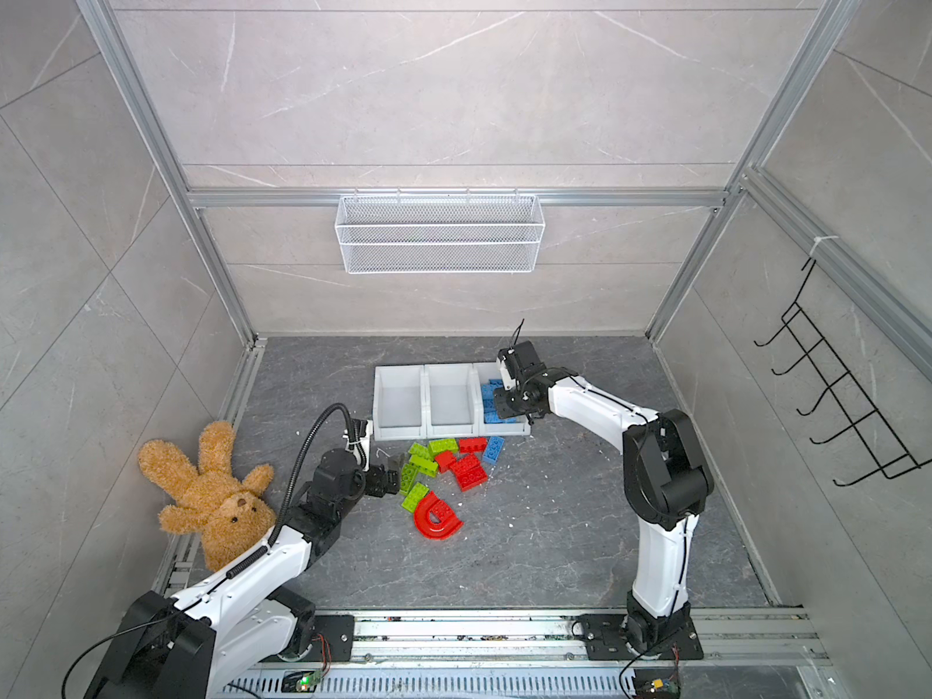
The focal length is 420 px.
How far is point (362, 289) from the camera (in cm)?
115.8
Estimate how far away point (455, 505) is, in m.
0.908
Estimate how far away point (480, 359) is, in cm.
118.0
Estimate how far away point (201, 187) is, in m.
0.930
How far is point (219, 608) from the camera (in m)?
0.454
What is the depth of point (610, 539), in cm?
86.6
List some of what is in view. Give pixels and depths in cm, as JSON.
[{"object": "red arch lego piece", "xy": [435, 518], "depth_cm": 88.8}, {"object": "green lego brick long", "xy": [426, 466], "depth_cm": 94.3}, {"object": "green lego brick flat", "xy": [416, 449], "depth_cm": 98.9}, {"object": "white wire mesh basket", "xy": [437, 244], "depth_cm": 100.8}, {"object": "red lego brick square", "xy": [445, 460], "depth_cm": 95.2}, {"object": "black wire hook rack", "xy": [844, 388], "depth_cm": 70.8}]
